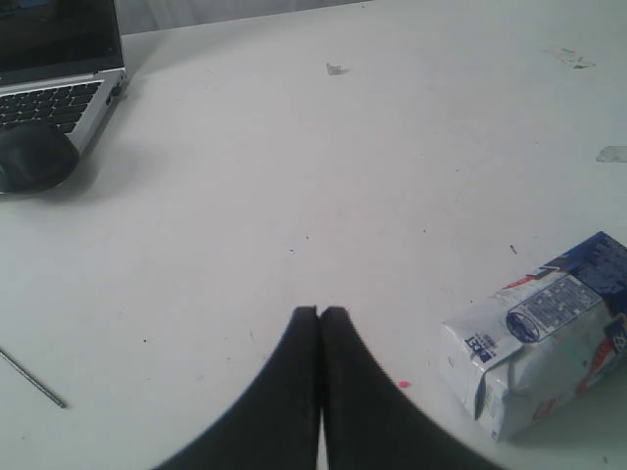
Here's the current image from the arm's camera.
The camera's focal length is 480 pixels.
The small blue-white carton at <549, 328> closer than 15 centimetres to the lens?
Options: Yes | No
No
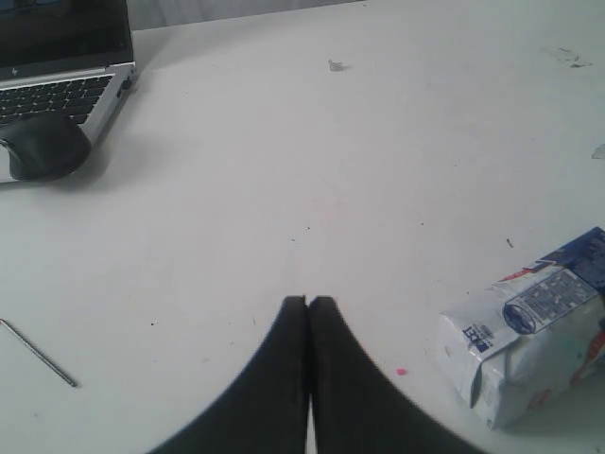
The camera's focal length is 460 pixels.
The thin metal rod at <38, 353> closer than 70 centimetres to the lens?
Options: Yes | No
Yes
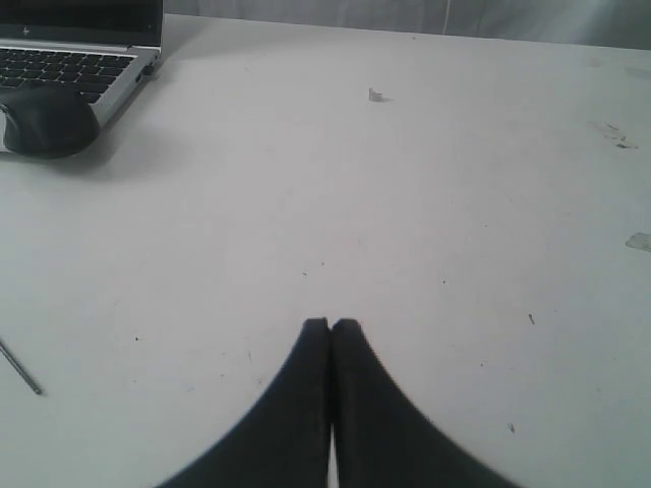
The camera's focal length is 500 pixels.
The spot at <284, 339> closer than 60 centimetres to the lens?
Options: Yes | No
Yes
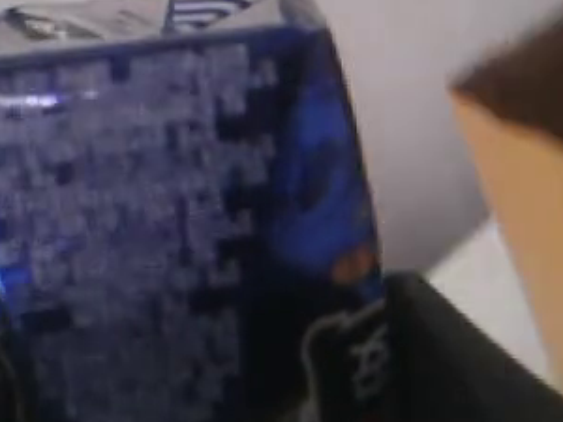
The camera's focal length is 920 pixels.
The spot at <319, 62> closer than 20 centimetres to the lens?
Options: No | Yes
Yes
